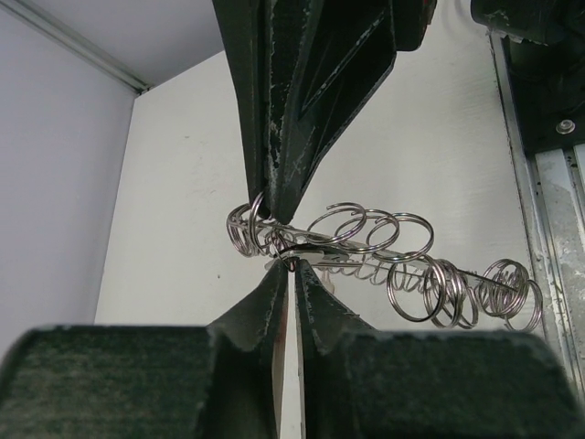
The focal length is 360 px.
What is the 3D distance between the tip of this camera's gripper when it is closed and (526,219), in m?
0.288

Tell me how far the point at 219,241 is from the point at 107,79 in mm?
524

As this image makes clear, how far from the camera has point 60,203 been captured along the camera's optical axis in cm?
67.2

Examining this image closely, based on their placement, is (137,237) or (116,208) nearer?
(137,237)

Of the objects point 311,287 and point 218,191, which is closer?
point 311,287

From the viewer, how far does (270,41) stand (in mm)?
102

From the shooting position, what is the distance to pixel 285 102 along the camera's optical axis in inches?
4.17

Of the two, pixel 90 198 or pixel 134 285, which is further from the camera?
pixel 90 198

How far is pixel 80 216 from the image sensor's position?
698mm

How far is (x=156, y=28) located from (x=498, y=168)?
676mm

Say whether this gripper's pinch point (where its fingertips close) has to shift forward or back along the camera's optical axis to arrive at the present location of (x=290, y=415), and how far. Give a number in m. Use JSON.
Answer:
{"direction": "back", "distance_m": 0.034}

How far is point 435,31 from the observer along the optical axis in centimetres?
43.8

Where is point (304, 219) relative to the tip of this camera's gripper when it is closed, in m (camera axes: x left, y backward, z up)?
(-0.015, -0.320, 0.023)

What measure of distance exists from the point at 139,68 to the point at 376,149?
64.0cm

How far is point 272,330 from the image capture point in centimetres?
7.8

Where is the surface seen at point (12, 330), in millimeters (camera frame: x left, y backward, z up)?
(460, -581, -176)

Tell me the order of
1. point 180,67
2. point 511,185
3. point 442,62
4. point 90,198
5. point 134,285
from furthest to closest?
1. point 180,67
2. point 90,198
3. point 134,285
4. point 442,62
5. point 511,185

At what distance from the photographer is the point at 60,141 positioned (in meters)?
0.688

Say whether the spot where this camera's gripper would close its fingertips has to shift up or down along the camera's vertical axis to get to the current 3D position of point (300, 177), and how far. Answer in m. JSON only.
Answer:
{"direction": "up", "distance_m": 0.034}

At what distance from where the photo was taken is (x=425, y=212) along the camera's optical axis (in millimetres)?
386

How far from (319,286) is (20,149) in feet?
2.403

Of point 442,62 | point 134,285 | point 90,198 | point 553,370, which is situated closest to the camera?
point 553,370

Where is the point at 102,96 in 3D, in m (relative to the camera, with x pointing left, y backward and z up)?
(0.415, -0.775, 0.276)

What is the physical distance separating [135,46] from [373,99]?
56.1 centimetres

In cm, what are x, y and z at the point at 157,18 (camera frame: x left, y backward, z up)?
(26.0, -68.1, 39.2)

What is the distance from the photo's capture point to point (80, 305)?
0.672m

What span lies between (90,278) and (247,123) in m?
0.706
